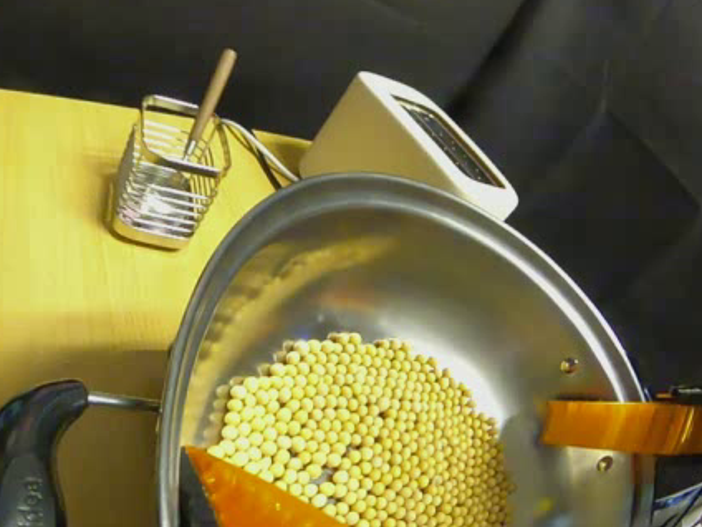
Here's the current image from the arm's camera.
**Question:** What depth would a depth sensor at the camera report for the spot at (325, 322)? No need to be exact.
**Answer:** 27 cm

**Question:** What depth does the camera see the spot at (300, 396) at? No need to be exact.
**Answer:** 24 cm

**Question:** the depth at the spot at (80, 287)? No need to be exact.
**Answer:** 36 cm

